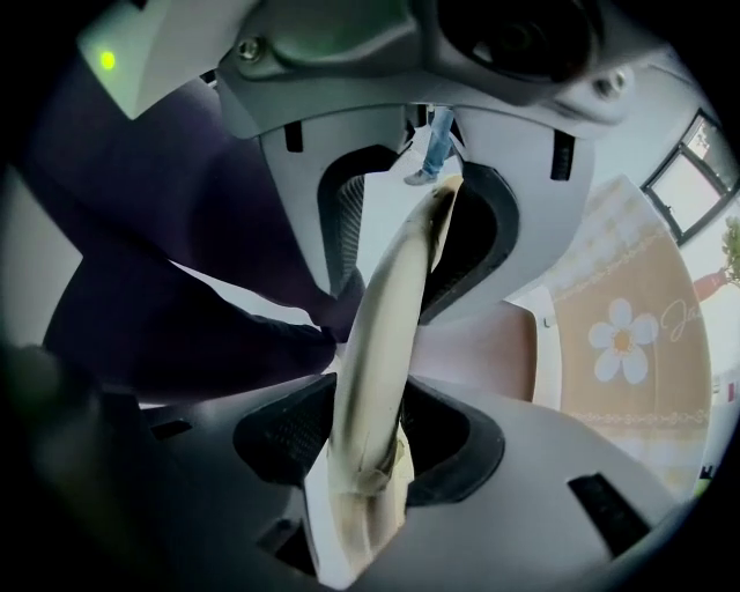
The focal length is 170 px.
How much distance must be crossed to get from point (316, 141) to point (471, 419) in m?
0.110

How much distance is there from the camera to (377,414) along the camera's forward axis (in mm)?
63

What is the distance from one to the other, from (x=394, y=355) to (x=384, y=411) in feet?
0.078

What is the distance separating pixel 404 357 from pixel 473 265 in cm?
5.0

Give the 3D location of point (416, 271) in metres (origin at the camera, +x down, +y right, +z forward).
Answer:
(-0.011, 0.023, 0.085)

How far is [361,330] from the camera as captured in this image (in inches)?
3.03

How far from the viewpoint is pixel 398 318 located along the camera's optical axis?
76 mm

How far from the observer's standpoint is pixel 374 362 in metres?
0.069

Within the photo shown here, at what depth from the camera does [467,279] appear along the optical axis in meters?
0.073

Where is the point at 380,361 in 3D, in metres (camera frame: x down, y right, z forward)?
(0.028, 0.004, 0.069)

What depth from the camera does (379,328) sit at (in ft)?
0.244

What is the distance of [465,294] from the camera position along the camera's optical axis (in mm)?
79

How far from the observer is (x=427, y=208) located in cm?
10.5

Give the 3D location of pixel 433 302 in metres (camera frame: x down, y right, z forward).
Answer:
(0.005, 0.034, 0.092)

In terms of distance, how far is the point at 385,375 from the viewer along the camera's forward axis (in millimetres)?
67
